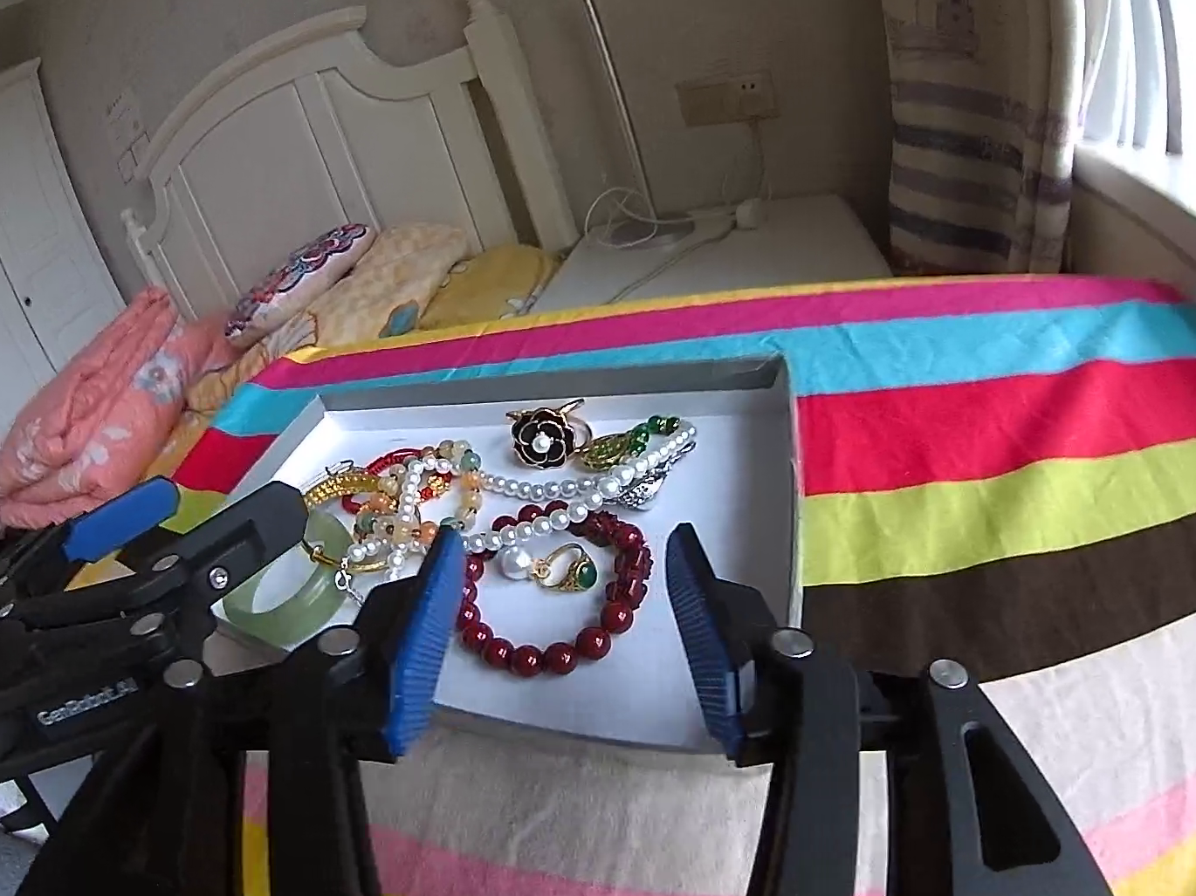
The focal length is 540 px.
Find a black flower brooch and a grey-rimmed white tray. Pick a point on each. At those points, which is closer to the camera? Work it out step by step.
Black flower brooch: pixel (541, 441), depth ≈ 24.4 cm
Grey-rimmed white tray: pixel (789, 495), depth ≈ 16.7 cm
Compare the depths: 16.7 < 24.4
Closer: grey-rimmed white tray
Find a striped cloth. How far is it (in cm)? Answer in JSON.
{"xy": [997, 461], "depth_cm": 17.2}
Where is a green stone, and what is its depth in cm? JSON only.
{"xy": [572, 573], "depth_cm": 19.4}
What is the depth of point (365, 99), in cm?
94.3
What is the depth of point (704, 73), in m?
0.801
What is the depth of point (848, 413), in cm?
22.6
